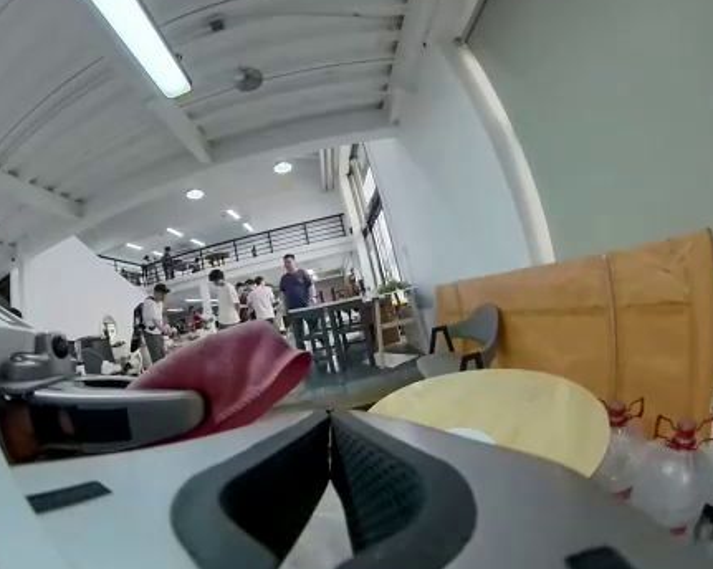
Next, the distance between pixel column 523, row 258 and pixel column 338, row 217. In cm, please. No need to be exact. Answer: approximately 357 centimetres
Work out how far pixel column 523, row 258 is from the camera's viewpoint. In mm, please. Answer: approximately 1270 millimetres
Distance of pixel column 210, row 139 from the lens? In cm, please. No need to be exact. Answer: approximately 206 centimetres
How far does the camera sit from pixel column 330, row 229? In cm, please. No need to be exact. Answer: approximately 443 centimetres
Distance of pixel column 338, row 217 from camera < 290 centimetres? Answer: no
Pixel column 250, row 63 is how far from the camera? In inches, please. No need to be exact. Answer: approximately 55 inches
